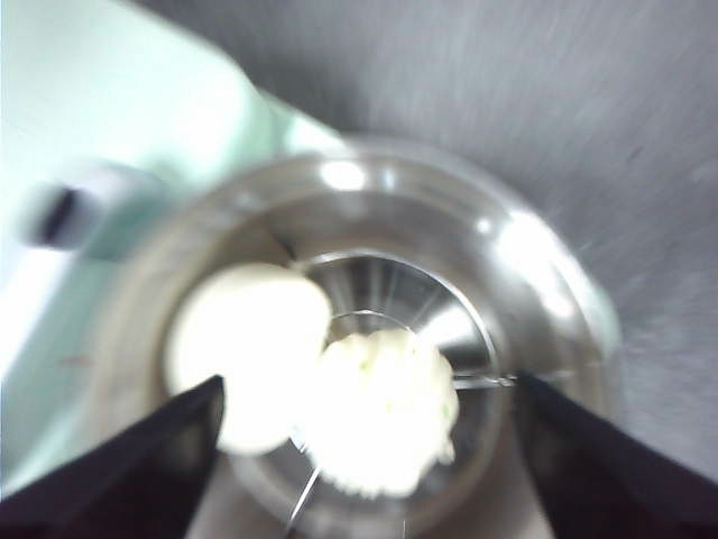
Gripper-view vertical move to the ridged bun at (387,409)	Down
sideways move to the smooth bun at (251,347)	37mm to the left
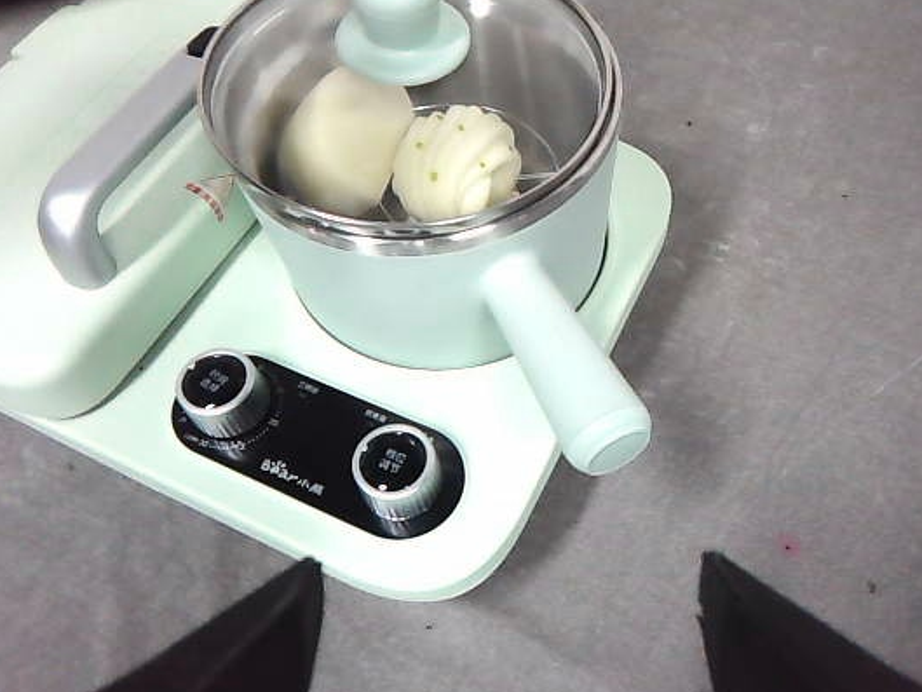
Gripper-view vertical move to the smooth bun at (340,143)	Up
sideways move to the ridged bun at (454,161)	22mm to the left
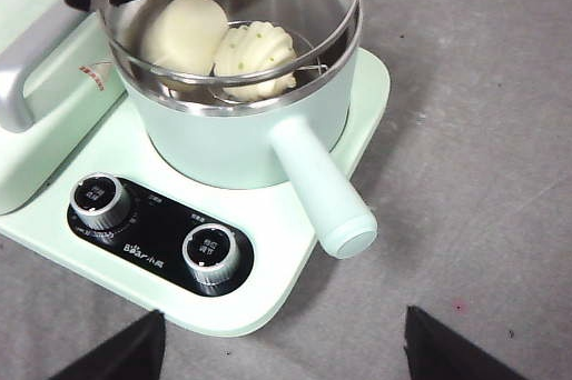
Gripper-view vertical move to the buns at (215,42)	Up
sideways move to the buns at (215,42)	45mm to the left
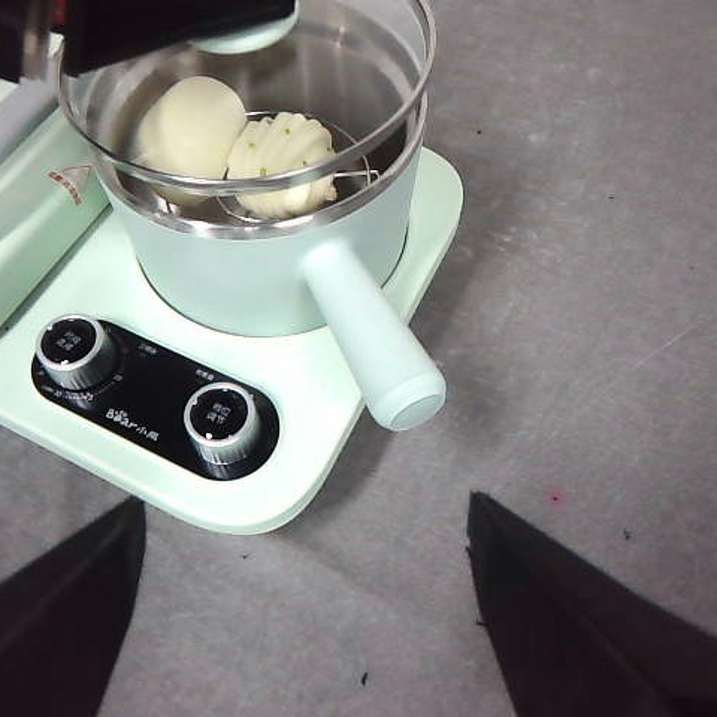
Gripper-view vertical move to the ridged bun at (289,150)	Up
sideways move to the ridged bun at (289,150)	7mm to the left
